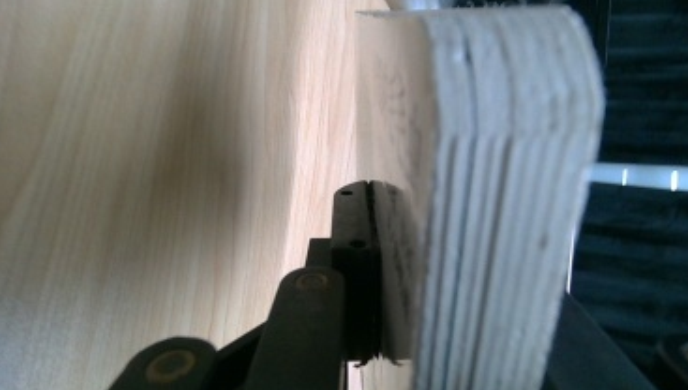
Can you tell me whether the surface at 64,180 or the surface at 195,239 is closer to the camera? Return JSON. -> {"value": "surface at 64,180"}
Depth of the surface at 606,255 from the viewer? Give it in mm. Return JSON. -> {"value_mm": 2148}
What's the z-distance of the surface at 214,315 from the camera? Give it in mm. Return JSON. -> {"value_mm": 217}
